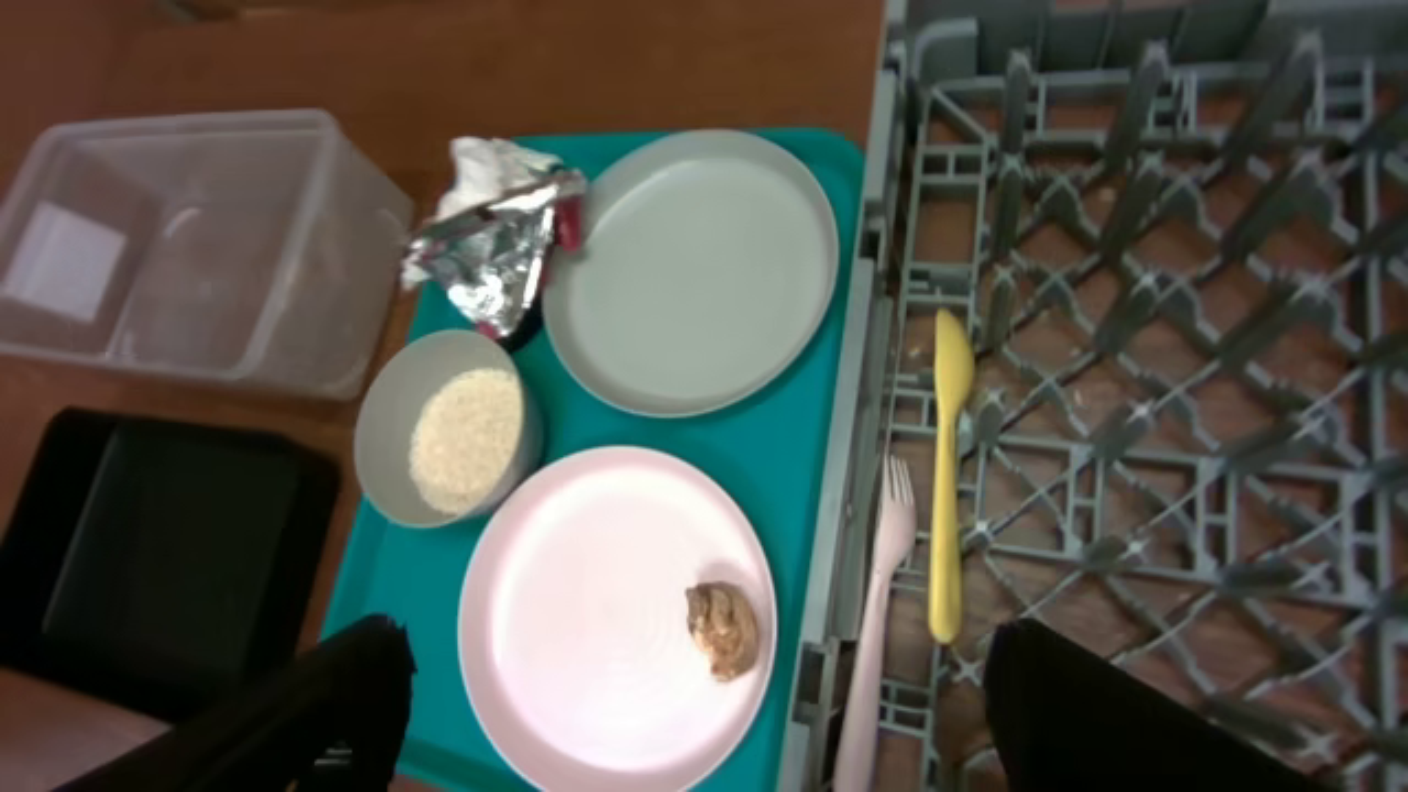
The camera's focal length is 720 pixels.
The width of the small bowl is 11.8 cm.
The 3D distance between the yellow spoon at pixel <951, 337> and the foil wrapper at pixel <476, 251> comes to 29.4 cm.
